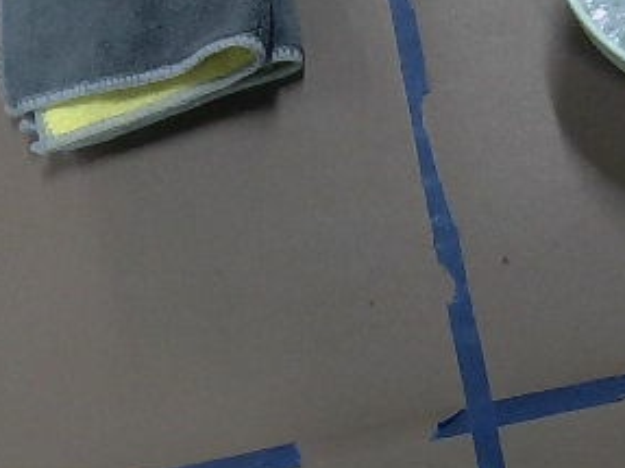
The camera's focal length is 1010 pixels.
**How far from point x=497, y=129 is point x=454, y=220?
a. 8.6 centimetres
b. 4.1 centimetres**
b

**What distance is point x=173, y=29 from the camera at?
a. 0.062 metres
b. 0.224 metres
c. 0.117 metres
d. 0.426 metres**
d

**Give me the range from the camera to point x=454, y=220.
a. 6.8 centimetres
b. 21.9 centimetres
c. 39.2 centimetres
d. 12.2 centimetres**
c

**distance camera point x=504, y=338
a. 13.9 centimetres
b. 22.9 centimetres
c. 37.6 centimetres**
c

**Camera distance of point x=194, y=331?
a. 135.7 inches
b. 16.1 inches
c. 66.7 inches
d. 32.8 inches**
b

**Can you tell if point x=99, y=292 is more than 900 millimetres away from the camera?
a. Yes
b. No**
b

